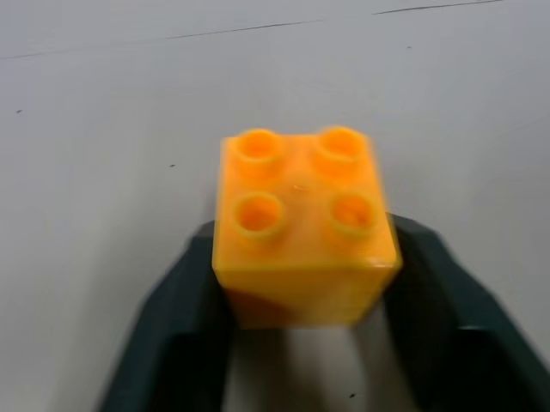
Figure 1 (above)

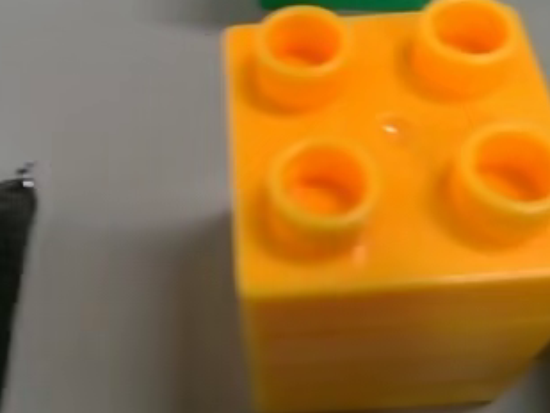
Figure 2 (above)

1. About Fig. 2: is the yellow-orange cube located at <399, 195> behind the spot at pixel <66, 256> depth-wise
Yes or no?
No
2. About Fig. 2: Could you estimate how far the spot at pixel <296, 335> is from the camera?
Approx. 7 centimetres
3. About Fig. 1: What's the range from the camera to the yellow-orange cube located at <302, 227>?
Approx. 7 centimetres
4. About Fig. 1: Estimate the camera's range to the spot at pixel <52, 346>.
Approx. 9 centimetres
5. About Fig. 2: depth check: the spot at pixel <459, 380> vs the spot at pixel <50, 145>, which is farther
The spot at pixel <50, 145>
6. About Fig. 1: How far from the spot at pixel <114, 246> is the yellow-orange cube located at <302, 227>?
Approx. 6 centimetres
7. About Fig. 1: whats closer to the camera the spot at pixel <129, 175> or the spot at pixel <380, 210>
The spot at pixel <380, 210>
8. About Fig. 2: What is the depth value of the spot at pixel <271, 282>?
Approx. 6 centimetres
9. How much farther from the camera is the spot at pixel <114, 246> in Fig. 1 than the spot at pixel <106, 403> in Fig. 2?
2 centimetres
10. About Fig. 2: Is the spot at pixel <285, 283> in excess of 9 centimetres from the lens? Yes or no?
No
